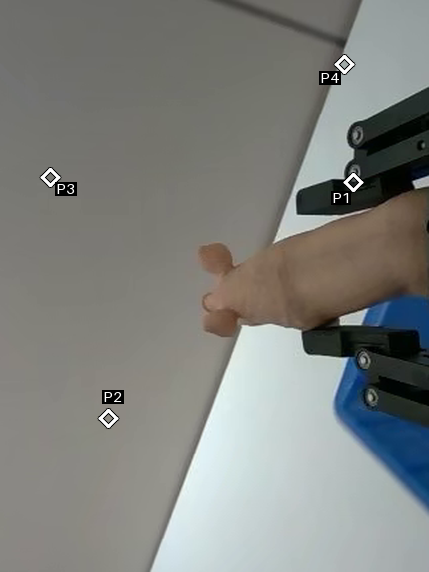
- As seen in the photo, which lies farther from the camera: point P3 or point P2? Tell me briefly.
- Point P2, by depth.
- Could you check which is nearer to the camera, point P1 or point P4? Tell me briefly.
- Point P1 is nearer.
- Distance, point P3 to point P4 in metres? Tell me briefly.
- That's roughly 0.290 m.
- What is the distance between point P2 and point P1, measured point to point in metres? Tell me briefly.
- Estimated: 0.511 m.
